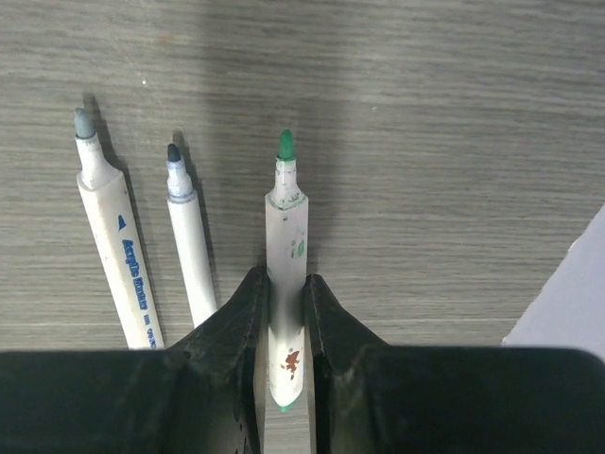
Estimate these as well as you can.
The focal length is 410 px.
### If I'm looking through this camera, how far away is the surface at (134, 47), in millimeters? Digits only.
98

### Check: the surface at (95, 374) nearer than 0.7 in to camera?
no

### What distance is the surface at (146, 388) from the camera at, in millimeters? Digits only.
33

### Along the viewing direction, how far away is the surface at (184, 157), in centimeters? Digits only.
11.7

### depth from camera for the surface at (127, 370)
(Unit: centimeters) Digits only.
3.3

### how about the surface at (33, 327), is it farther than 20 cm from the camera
no

